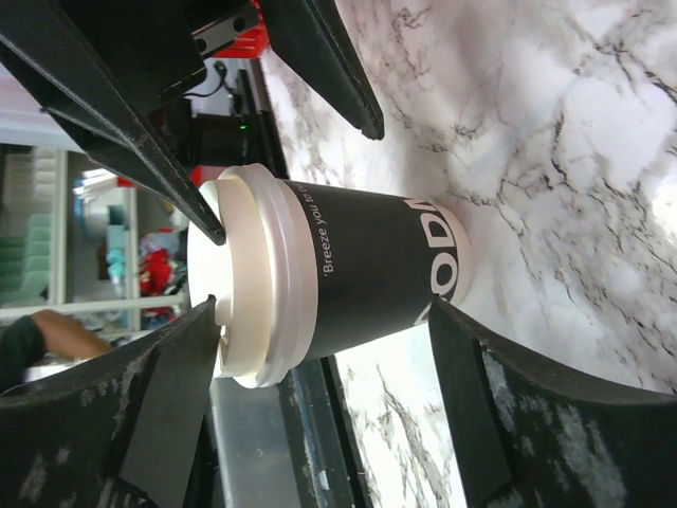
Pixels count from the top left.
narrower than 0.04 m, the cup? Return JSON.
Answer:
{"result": false}
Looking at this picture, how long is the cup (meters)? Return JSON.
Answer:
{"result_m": 0.123}
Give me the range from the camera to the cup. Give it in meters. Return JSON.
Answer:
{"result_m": 0.154}
